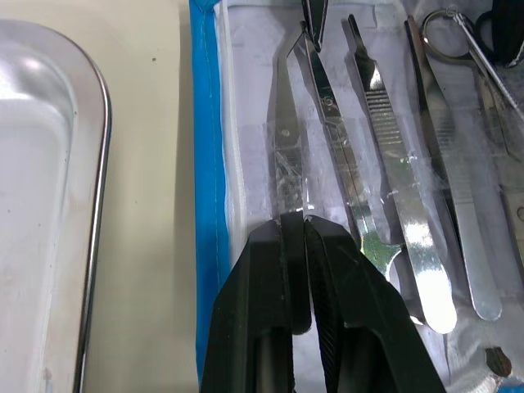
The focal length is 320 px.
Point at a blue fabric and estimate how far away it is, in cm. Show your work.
Pixel: (210, 176)
Edge pixels: (195, 190), (224, 189)
Size in the image = sqrt((224 - 195)^2 + (190 - 189)^2) = 29 px
Actual size: about 1.0 cm
Distance = focal length * actual size / size in the image = 320 * 1.0 / 29 = 11.0 cm
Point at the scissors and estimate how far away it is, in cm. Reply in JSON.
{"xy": [495, 97], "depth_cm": 13.0}
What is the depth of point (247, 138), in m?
0.122
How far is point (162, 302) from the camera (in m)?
0.112
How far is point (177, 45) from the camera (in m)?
0.141
